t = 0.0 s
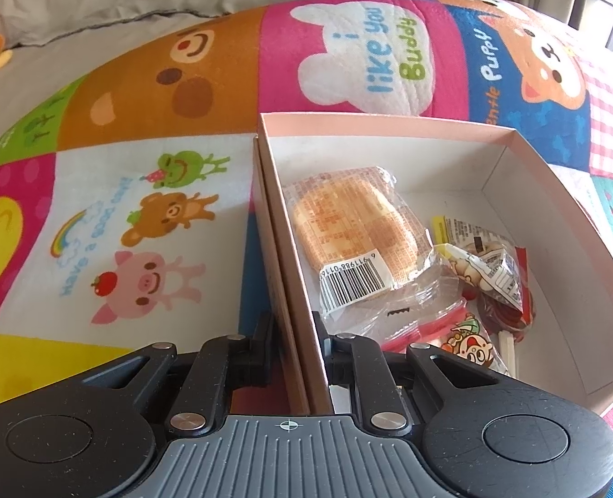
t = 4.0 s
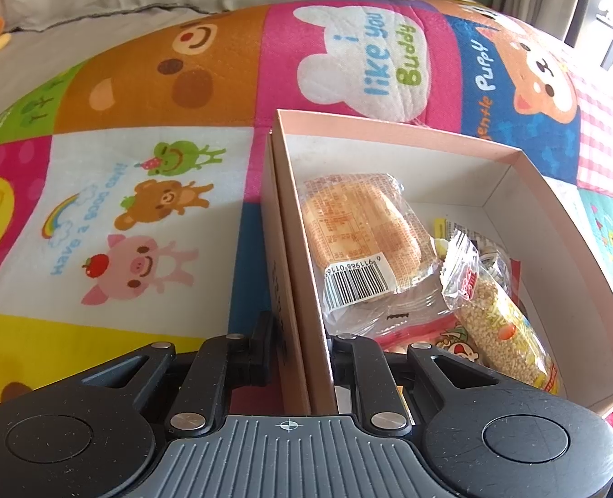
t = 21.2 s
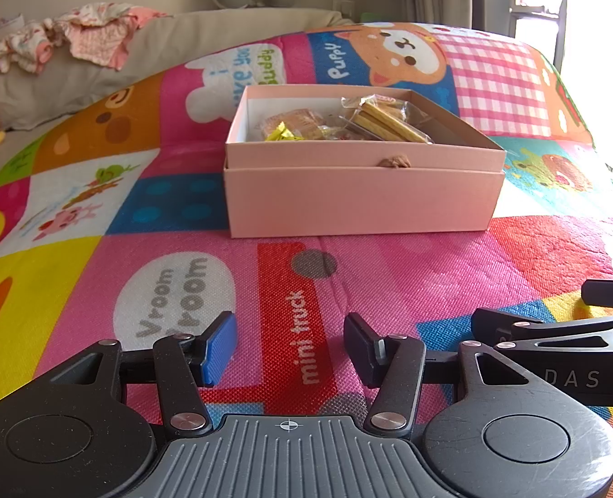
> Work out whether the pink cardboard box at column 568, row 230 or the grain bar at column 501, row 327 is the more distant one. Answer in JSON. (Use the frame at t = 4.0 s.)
{"value": "pink cardboard box"}
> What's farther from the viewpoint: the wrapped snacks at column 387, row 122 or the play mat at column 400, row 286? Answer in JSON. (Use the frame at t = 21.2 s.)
{"value": "wrapped snacks"}
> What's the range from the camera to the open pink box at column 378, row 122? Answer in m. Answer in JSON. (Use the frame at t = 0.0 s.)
{"value_m": 0.194}
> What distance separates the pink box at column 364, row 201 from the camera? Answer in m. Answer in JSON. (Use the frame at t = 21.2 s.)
{"value_m": 0.220}
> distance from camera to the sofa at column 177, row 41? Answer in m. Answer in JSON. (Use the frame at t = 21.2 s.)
{"value_m": 0.849}
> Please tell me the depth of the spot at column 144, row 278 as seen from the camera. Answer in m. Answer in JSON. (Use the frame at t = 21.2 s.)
{"value_m": 0.190}
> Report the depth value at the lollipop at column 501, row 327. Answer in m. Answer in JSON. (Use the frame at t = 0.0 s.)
{"value_m": 0.175}
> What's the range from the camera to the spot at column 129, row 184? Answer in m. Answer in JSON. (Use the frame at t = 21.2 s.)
{"value_m": 0.290}
